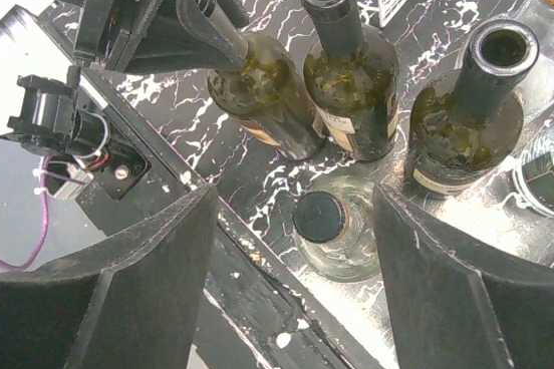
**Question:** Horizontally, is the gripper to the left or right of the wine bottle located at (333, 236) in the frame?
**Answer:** Left

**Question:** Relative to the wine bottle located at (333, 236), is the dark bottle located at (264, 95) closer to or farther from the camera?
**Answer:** Farther

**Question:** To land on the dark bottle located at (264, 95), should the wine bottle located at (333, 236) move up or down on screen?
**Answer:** Up

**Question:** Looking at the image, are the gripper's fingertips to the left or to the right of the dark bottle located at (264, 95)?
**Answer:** Right

